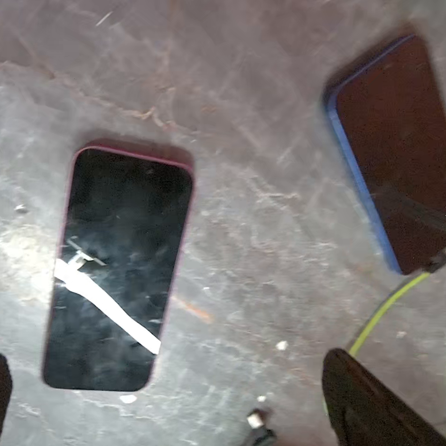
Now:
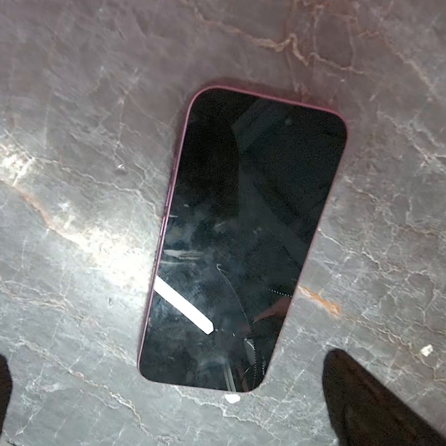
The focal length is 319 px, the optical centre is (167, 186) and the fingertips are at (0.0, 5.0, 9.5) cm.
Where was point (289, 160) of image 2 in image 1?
[153, 201]
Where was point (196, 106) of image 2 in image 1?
[78, 162]
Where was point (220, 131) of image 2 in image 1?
[98, 180]
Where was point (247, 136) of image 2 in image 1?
[119, 183]
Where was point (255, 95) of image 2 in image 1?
[123, 154]
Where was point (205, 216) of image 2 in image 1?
[90, 245]
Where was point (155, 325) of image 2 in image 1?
[55, 337]
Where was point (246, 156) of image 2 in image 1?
[119, 198]
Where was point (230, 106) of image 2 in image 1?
[105, 161]
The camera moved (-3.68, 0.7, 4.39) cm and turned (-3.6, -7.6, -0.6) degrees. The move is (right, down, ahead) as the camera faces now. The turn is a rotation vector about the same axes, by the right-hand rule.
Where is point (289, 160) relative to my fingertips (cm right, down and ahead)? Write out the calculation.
In image 1: (153, 201)
Lens distortion: small
With the camera's turn undone = (153, 201) rotated by (3.6, 7.6, 0.6) degrees = (195, 181)
Parallax in x = 195 - 289 = -94 px
Pixels from centre = 195 - 167 = 28 px
Depth = (focal length * move right - pixels from centre * move ahead) / parallax = (319 * (-3.68) - 28 * 4.39) / (-94) = (-1173.92 - 122.92) / (-94) = -1296.84 / (-94) = 13.8 cm
Right of the camera = (x - centre x) * depth / focal length = (289 - 167) * 13.8 / 319 = 5.3 cm
Down from the camera = (y - centre y) * depth / focal length = (160 - 186) * 13.8 / 319 = -1.1 cm
Offset = (right, down, depth) - fingertips = (5.3, -1.1, 13.8) - (0.0, 5.0, 9.5) = (5.3, -6.1, 4.3) cm
Is that point where the fingertips would close? no
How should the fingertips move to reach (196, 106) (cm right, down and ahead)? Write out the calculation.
In image 1: (78, 162)
Lens distortion: small
With the camera's turn undone = (78, 162) rotated by (3.6, 7.6, 0.6) degrees = (122, 142)
Parallax in x = 122 - 196 = -74 px
Pixels from centre = 122 - 167 = -45 px
Depth = (focal length * move right - pixels from centre * move ahead) / parallax = (319 * (-3.68) - (-45) * 4.39) / (-74) = (-1173.92 - (-197.55)) / (-74) = -976.37 / (-74) = 13.2 cm
Right of the camera: about 1.2 cm
Down from the camera: about -3.1 cm
Offset = (right, down, depth) - fingertips = (1.2, -3.1, 13.2) - (0.0, 5.0, 9.5) = (1.2, -8.1, 3.7) cm
Is that point where the fingertips would close? no
